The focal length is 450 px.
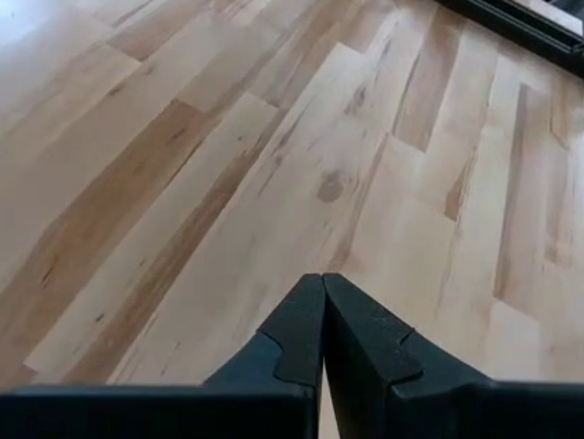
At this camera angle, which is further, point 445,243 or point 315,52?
point 315,52

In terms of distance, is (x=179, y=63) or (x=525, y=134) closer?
(x=179, y=63)

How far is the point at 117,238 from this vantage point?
298mm

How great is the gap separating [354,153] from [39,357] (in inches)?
11.40

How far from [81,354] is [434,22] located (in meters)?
0.567

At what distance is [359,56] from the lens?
0.497m

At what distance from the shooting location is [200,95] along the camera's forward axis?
39.2cm

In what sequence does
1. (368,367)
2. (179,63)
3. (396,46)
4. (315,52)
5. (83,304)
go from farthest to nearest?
1. (396,46)
2. (315,52)
3. (179,63)
4. (83,304)
5. (368,367)

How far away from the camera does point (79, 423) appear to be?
3.5 cm

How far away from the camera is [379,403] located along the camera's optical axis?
63mm

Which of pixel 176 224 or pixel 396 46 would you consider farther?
pixel 396 46

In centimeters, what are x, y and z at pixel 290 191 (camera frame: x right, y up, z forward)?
(-0.1, 2.3, 36.3)

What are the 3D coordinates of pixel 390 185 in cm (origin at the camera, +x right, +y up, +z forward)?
(8.7, 3.0, 40.1)

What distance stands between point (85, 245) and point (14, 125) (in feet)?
0.369

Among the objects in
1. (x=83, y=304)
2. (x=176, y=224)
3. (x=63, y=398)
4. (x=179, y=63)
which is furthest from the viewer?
(x=179, y=63)

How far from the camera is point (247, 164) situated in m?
0.365

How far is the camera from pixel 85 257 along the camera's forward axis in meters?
0.284

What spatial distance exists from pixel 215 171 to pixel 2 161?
5.81 inches

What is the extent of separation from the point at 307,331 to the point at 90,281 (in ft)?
0.791

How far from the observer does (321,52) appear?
0.479 meters

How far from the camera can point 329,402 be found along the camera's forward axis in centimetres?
28.1

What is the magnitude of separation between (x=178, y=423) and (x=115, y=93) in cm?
37.6

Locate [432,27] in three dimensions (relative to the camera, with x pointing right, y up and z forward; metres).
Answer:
(0.181, 0.249, 0.581)
